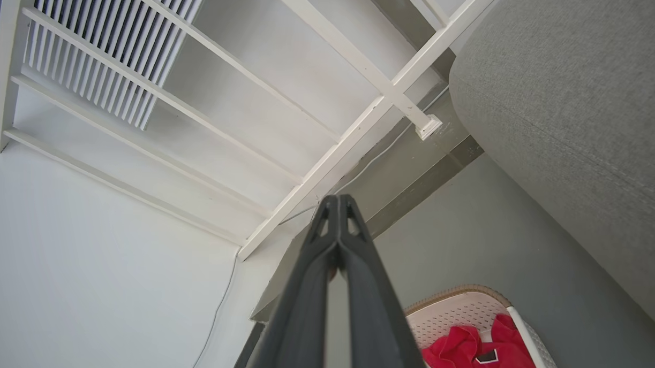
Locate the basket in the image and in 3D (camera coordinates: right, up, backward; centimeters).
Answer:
[458, 316], at (21.5, -21.9, -42.6)

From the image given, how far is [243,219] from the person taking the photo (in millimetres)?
1063

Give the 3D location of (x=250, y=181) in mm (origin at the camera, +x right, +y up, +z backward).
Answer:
(-334, 11, -1140)

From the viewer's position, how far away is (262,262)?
1.10 meters

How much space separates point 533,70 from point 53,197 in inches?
46.87

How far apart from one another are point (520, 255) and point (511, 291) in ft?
0.22

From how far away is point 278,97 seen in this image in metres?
0.70

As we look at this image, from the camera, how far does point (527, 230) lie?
0.48m

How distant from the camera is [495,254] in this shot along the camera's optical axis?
0.51 m

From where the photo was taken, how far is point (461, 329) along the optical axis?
433mm

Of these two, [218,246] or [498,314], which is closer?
[498,314]

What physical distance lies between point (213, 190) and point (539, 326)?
91.9 centimetres

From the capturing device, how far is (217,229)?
97.7cm

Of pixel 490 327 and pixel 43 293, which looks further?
pixel 43 293

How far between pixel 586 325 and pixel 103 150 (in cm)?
125.2

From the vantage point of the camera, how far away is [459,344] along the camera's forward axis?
17.20 inches

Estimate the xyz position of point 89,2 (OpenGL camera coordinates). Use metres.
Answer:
(-0.575, 0.438, -0.593)

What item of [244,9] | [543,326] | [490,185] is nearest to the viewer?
[543,326]
